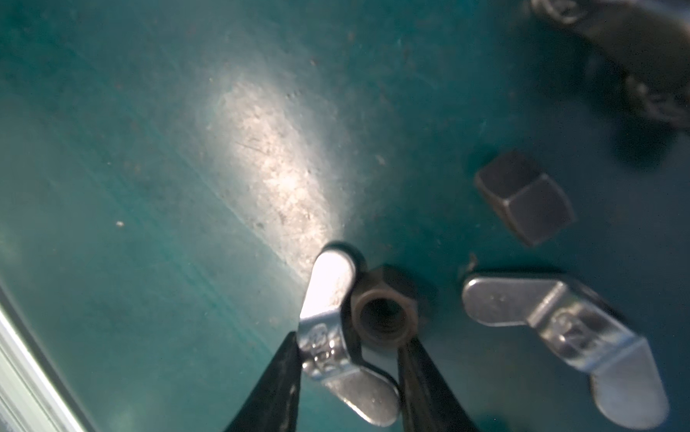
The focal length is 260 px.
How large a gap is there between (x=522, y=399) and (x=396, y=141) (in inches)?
3.71

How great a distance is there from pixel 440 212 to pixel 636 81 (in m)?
0.05

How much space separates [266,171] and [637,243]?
112 millimetres

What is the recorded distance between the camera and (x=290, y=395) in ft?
0.24

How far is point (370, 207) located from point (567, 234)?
0.189 ft

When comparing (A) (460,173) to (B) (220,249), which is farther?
(B) (220,249)

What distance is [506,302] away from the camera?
8.3 cm

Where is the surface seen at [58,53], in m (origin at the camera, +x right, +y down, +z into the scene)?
(-0.102, -0.054, 0.089)

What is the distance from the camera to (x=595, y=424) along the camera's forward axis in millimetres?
91

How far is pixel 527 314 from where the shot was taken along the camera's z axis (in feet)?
0.27

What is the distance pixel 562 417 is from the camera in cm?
9.3

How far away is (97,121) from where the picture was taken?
9.4 cm

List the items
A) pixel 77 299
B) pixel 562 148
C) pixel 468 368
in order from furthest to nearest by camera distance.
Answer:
pixel 77 299
pixel 468 368
pixel 562 148

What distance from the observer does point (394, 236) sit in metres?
0.09

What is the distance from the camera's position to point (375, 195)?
0.272 ft

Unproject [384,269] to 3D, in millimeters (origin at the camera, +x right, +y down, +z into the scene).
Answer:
(13, 16, 87)

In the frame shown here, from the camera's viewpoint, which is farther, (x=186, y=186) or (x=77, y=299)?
(x=77, y=299)

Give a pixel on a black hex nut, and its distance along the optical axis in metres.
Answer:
[524, 198], 0.060 metres
